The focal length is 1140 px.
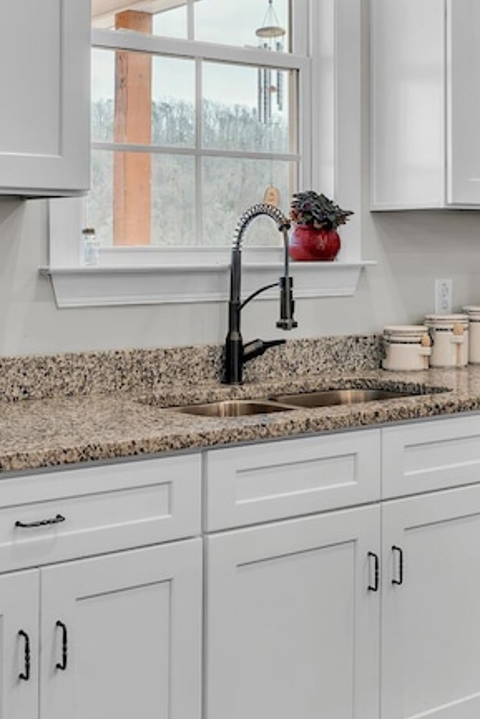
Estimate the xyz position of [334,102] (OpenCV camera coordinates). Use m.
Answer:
(0.27, -0.74, 3.24)

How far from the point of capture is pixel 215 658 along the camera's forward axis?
2336 millimetres

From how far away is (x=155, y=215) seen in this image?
9.92 ft

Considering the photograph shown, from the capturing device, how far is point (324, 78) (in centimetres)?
326

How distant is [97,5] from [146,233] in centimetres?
60

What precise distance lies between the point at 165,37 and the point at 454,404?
1.24 metres

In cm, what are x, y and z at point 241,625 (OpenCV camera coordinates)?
(1, 53, 238)

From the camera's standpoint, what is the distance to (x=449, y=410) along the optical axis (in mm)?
2697

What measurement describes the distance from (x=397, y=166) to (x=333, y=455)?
1100mm

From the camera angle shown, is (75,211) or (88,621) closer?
(88,621)

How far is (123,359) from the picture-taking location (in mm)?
2848

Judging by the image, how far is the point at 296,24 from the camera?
3.26 metres

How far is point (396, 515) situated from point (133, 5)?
1.47 m

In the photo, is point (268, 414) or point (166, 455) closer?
point (166, 455)

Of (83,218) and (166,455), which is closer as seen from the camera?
(166,455)

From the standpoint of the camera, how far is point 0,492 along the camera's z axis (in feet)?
6.75

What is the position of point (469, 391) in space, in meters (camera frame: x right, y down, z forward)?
(0.58, 0.08, 2.87)

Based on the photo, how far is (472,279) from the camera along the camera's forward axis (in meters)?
3.62

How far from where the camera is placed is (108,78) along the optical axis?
2934 mm

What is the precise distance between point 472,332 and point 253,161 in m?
0.85

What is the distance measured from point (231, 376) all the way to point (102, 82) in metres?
0.83
